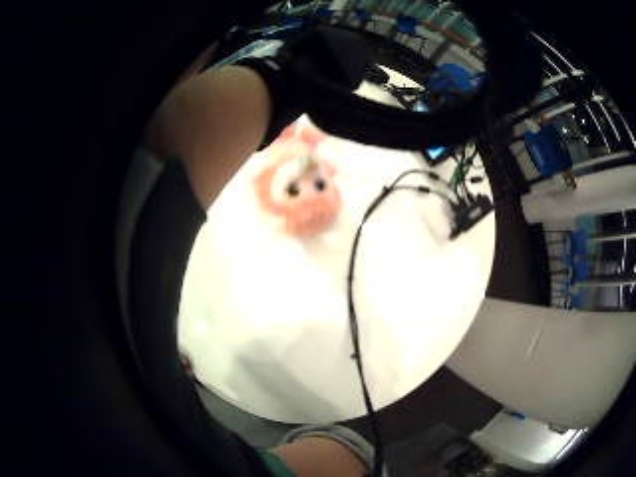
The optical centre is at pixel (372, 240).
Going by depth from the camera, is the spot at [462, 299] the nearer one relative to the spot at [344, 269]?
a. Yes
b. No

b. No

The spot at [348, 326] vs the spot at [414, 301], which is nearer the lens?
a. the spot at [348, 326]
b. the spot at [414, 301]

a. the spot at [348, 326]

Need depth of the spot at [485, 197] from the camera.
a. 13.1 centimeters
b. 28.7 centimeters
c. 6.0 centimeters

b. 28.7 centimeters

the depth at the spot at [414, 193]?
a. 30.9 centimeters
b. 13.5 centimeters
c. 20.4 centimeters

a. 30.9 centimeters

The spot at [414, 301] is how far from the spot at [462, 299]?
a. 11.6 centimeters
b. 6.8 centimeters
c. 19.5 centimeters
d. 4.0 centimeters

a. 11.6 centimeters

How far away from the viewer does the spot at [420, 287] sit?
a. 14.1 centimeters
b. 28.5 centimeters

b. 28.5 centimeters

